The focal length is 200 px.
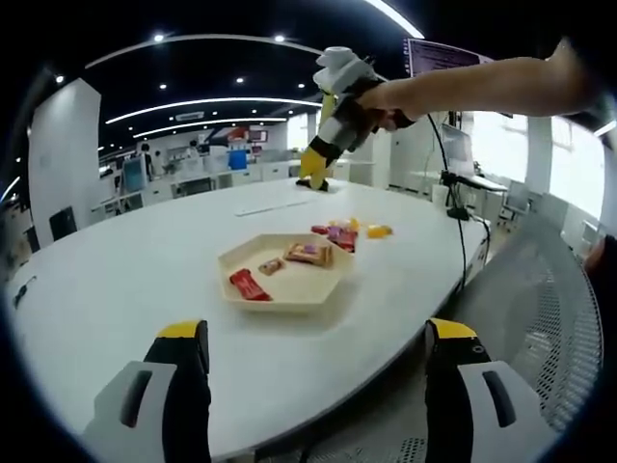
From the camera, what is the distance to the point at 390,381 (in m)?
0.172

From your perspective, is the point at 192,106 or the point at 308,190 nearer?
the point at 308,190

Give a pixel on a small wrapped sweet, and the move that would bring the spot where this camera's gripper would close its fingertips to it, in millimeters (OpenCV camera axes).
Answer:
[273,266], offset (-66, 1, 198)

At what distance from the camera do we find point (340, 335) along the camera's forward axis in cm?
21.0

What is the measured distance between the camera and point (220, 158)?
2.232 metres

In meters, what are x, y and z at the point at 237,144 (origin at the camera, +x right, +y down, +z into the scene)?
(-2.240, -2.603, 5.116)

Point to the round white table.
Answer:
(116, 280)

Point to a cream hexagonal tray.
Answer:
(329, 289)

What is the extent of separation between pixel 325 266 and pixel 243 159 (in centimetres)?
246.9

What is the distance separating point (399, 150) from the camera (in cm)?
445.1

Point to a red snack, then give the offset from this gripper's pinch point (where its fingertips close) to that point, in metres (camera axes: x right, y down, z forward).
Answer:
[248,284], offset (-0.091, 0.017, 0.142)

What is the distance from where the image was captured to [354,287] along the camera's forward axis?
0.292 m

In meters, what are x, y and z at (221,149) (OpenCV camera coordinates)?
(-1.189, -1.070, 2.205)

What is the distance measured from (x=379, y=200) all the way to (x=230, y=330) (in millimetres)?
734

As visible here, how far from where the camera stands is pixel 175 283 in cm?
28.2

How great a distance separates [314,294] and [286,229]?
265 mm

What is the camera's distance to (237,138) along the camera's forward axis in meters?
5.079

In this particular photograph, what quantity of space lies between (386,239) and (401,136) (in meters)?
4.976

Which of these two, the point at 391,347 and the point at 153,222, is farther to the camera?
the point at 153,222

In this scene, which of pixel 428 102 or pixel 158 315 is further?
pixel 158 315

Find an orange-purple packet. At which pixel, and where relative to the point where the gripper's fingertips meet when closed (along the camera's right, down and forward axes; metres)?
[308, 254], offset (-0.009, -0.018, 0.221)

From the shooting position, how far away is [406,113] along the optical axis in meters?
0.212
